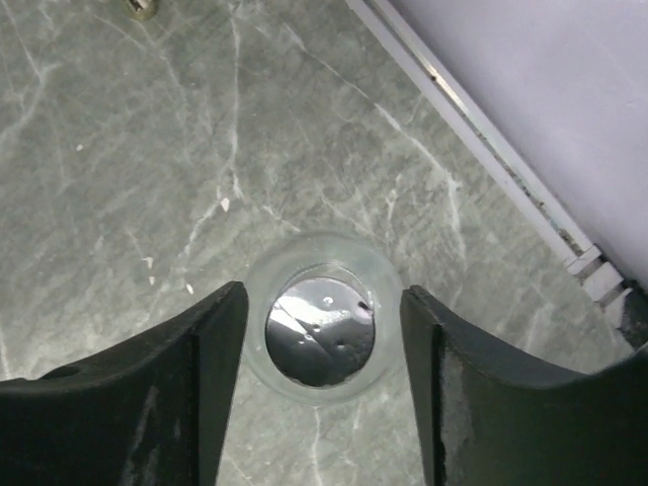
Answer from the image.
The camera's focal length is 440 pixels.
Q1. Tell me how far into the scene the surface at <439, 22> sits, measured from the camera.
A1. Its depth is about 39.3 cm.

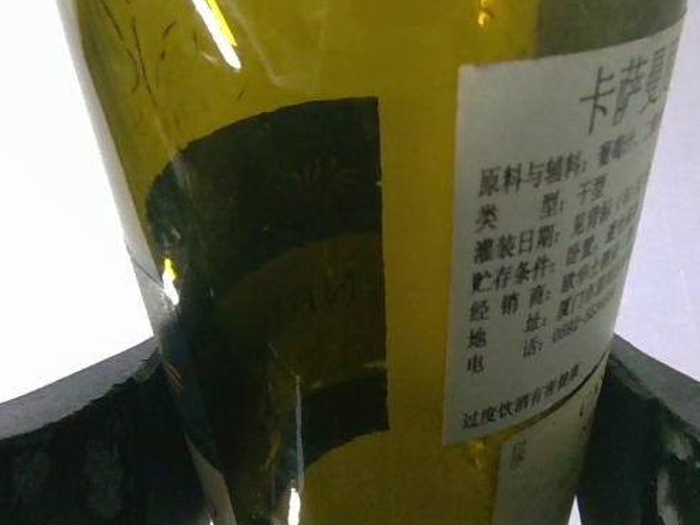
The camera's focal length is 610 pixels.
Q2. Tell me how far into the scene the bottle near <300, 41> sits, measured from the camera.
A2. Its depth is about 5.3 cm.

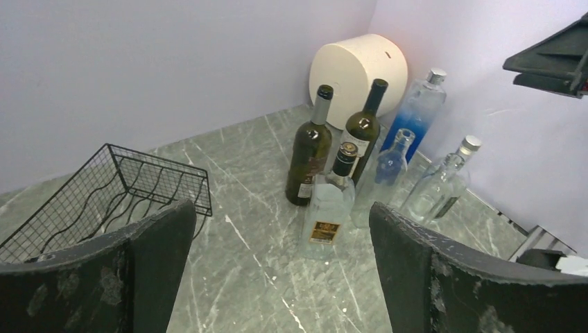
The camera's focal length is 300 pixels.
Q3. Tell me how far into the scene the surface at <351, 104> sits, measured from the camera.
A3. Its depth is about 81.8 cm.

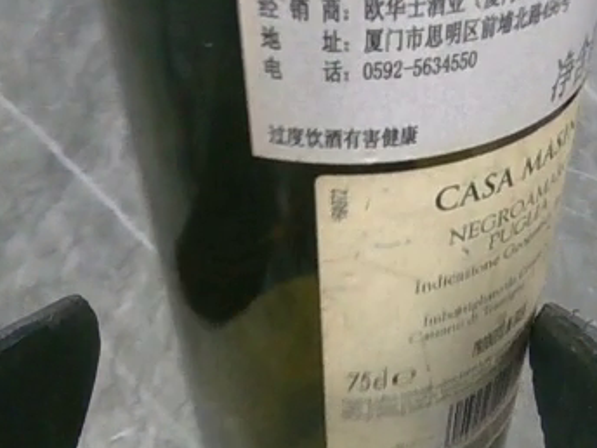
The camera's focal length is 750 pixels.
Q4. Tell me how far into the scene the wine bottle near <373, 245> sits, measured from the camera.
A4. Its depth is about 9.3 cm.

